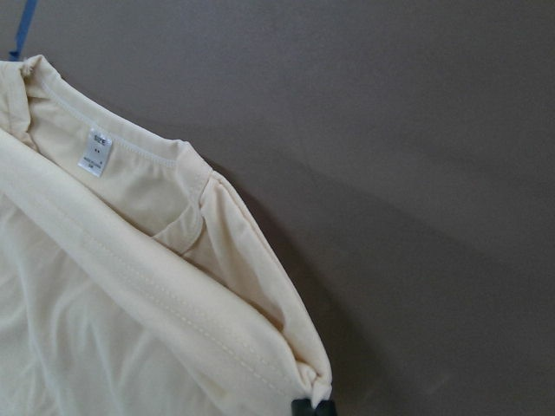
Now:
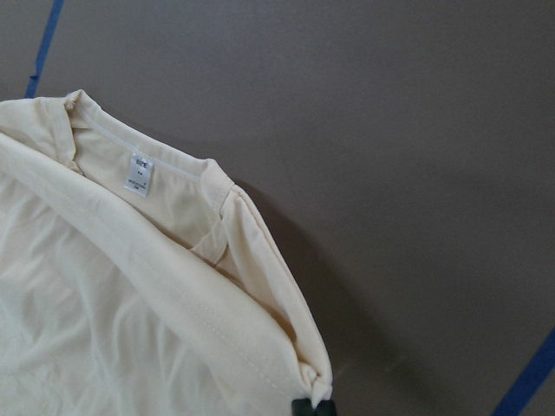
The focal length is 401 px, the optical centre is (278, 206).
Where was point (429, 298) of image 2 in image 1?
[479, 302]
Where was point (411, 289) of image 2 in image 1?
[455, 291]
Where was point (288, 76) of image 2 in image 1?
[302, 38]
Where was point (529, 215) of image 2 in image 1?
out of view
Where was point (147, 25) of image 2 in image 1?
out of view
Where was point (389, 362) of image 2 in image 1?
[428, 381]
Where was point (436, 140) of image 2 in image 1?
[486, 107]
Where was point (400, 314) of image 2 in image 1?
[441, 321]
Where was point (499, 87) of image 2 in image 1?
out of view
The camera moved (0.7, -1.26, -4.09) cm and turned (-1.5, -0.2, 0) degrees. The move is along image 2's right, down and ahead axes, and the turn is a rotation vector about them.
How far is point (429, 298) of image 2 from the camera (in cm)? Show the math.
Match in image 1: (479, 302)
Lens distortion: small
With the camera's turn undone = (479, 302) rotated by (1.5, 0.2, 0) degrees = (480, 291)
Parallax in x = 480 - 429 = 51 px
Pixels from centre = 480 - 278 = 202 px
Depth = (focal length * move right - pixels from centre * move ahead) / parallax = (401 * 0.7 - 202 * (-4.09)) / 51 = (280.7 - (-826.18)) / 51 = 1106.88 / 51 = 21.7 cm
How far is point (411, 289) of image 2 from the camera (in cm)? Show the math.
Match in image 1: (455, 291)
Lens distortion: small
With the camera's turn undone = (455, 291) rotated by (1.5, 0.2, 0) degrees = (456, 280)
Parallax in x = 456 - 411 = 45 px
Pixels from centre = 456 - 278 = 178 px
Depth = (focal length * move right - pixels from centre * move ahead) / parallax = (401 * 0.7 - 178 * (-4.09)) / 45 = (280.7 - (-728.02)) / 45 = 1008.72 / 45 = 22.4 cm
